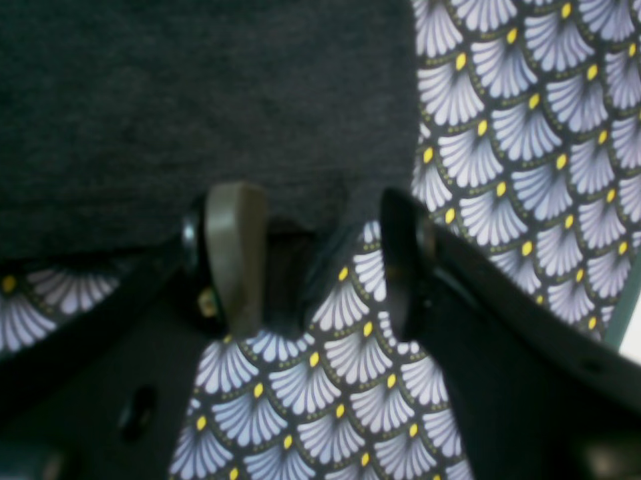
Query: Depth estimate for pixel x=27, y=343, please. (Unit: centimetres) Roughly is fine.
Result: 13
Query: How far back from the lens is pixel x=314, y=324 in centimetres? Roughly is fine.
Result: 16
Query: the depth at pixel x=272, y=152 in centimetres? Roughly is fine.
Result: 13
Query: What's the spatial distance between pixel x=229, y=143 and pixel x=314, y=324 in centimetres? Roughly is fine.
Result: 8
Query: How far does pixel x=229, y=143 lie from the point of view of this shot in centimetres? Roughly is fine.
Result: 13
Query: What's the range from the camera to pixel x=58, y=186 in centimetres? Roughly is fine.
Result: 12
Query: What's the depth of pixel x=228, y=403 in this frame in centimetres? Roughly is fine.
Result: 15
